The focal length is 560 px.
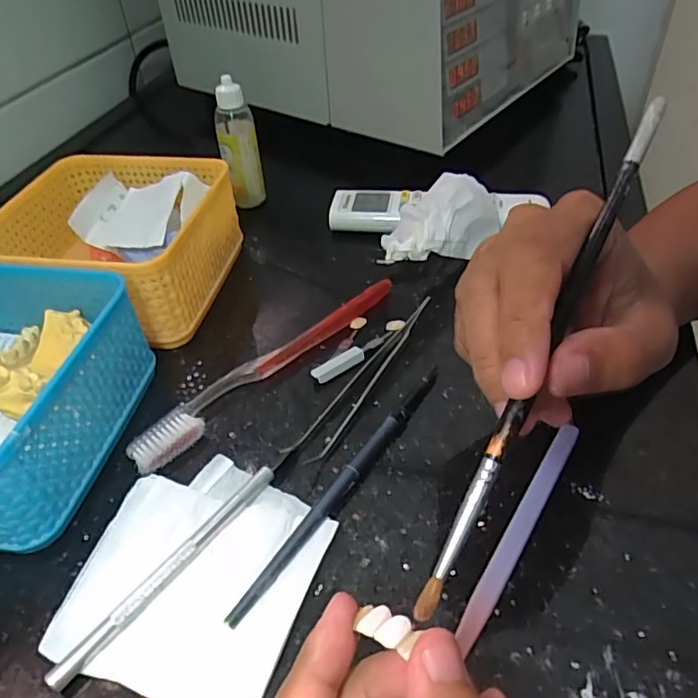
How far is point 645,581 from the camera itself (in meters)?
0.23

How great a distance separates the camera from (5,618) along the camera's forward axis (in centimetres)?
23.4

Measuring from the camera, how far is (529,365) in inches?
6.61

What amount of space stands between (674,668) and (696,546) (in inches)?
2.18

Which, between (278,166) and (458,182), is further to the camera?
(278,166)

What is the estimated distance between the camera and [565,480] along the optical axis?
264mm

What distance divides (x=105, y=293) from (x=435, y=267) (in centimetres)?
21.8

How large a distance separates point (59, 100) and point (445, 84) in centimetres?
46.8

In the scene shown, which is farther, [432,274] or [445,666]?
[432,274]

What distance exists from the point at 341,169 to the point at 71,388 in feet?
1.37

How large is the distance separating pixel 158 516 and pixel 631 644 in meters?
0.20

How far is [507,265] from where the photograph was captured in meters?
0.18

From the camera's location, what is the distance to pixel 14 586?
0.24 meters

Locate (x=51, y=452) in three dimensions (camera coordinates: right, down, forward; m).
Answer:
(-0.130, 0.045, 0.246)

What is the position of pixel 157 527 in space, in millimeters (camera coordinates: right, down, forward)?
(-85, 79, 250)

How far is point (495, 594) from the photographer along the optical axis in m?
0.23

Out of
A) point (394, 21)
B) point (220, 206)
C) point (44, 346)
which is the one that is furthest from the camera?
point (394, 21)

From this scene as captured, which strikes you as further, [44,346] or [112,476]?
[44,346]

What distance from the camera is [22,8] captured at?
0.81m

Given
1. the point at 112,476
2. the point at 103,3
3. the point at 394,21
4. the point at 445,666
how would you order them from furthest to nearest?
the point at 103,3, the point at 394,21, the point at 112,476, the point at 445,666

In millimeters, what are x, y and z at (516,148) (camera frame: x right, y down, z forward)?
(200, -239, 663)

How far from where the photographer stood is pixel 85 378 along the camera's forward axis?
264mm

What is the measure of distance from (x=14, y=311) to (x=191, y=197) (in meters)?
0.13
